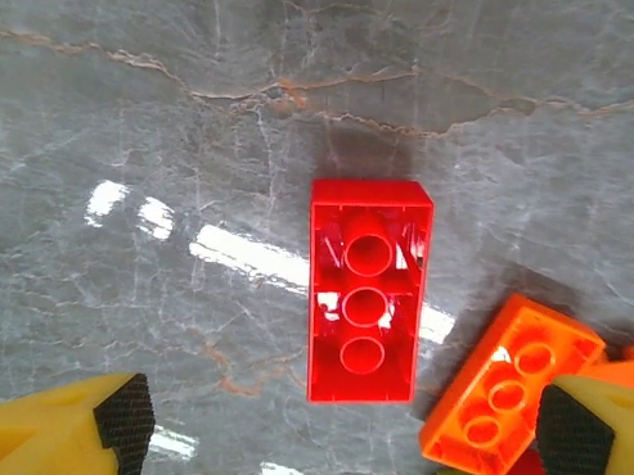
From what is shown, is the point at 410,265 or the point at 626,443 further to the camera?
the point at 410,265

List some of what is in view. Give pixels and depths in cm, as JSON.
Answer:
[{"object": "orange brick", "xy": [512, 384], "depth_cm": 16.3}, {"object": "red brick", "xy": [368, 290], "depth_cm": 14.4}]

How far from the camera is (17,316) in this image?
0.548 feet

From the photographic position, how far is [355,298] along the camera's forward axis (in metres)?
0.144

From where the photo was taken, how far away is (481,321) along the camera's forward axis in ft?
0.554

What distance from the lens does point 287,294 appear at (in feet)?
0.540

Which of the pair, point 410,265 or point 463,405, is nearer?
point 410,265

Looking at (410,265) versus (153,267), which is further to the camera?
(153,267)

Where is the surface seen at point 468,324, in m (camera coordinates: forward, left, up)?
(0.169, -0.051, -0.029)

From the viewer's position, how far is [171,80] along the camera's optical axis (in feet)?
0.454

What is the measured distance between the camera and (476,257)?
160 mm

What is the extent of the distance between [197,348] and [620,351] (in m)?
0.146

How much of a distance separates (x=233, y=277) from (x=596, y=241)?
116mm

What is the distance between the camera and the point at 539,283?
0.163m

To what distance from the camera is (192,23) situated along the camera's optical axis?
0.133m

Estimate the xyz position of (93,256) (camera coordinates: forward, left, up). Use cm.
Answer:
(15.9, 6.9, -0.6)

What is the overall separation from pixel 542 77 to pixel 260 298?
0.354 feet

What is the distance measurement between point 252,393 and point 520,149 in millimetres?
120
